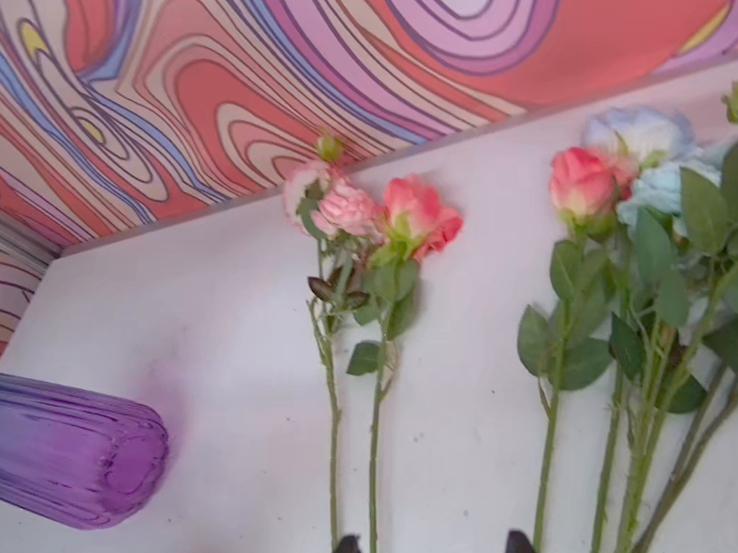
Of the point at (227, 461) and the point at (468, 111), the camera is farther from the point at (468, 111).
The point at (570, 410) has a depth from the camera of 311 mm.
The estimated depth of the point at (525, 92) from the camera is 494 mm.
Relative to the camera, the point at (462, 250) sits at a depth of 430 mm.
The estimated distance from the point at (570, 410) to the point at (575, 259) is 104 mm.
